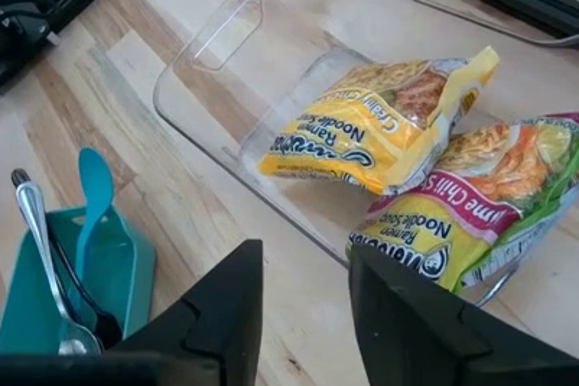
What's the forward offset of the green pack at pixel (x=481, y=201) from the fingertips along the tool axis? -> The gripper's remaining advance to be level with the green pack at pixel (x=481, y=201) is 11.4 centimetres.
For alignment with the green pack at pixel (x=481, y=201), would you move the gripper left or right? -> In the photo, the green pack at pixel (x=481, y=201) is found to the right of the gripper.
find the forward offset of the yellow pack at pixel (x=381, y=136) from the fingertips along the approach axis -> Along where the gripper points, the separation between its tips and the yellow pack at pixel (x=381, y=136) is 17.1 centimetres.
Looking at the gripper, is the yellow pack at pixel (x=381, y=136) off to its left or its right? -> From the hand's current position, the yellow pack at pixel (x=381, y=136) is to the right.
